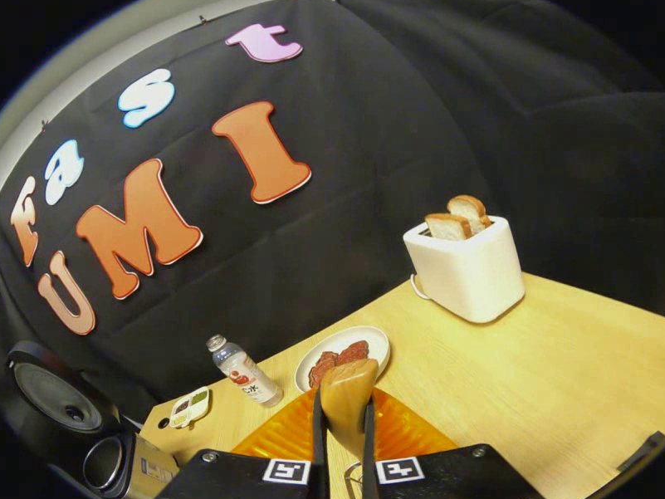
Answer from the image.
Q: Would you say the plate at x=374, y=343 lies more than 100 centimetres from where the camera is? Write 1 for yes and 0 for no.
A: 0
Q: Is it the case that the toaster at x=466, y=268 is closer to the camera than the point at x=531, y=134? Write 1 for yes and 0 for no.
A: 1
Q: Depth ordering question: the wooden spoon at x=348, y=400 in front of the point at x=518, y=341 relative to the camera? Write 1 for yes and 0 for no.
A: 1
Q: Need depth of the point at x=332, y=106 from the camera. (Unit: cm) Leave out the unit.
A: 61.3
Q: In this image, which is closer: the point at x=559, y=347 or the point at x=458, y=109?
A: point at x=559, y=347
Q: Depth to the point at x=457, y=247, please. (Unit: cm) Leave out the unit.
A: 33.2
